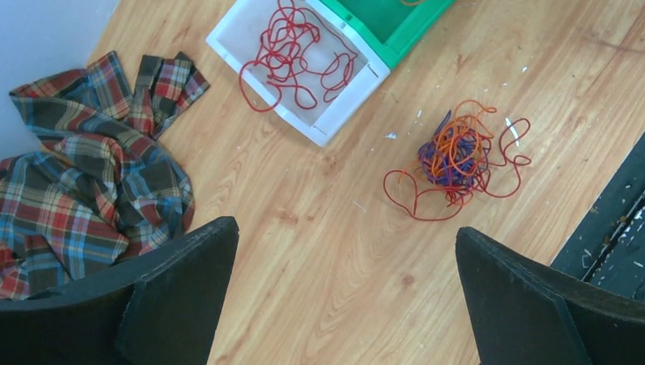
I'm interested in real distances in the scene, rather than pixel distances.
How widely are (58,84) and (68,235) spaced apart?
0.235 m

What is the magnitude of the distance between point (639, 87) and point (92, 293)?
1.632 ft

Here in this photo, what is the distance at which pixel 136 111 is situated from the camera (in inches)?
22.24

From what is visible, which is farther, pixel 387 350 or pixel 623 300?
pixel 387 350

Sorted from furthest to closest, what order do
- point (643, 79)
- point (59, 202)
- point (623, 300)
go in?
point (59, 202)
point (643, 79)
point (623, 300)

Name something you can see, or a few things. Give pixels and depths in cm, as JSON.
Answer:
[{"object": "plaid cloth", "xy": [81, 177], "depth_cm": 55.8}]

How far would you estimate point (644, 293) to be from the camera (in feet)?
1.201

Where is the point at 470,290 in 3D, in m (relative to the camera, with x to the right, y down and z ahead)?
(0.050, 0.036, 0.125)

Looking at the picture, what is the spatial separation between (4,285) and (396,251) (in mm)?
545

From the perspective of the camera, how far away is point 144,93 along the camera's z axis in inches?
21.95

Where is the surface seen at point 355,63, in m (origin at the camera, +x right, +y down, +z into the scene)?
(0.042, -0.148, 0.471)

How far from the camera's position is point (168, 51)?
569 mm

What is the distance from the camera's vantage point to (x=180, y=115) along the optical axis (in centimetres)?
55.7

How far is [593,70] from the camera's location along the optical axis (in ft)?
1.280

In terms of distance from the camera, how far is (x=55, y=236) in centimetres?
53.6

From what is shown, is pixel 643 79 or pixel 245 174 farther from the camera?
pixel 245 174

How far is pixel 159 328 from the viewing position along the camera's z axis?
0.093m

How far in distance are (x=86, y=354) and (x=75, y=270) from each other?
0.568m
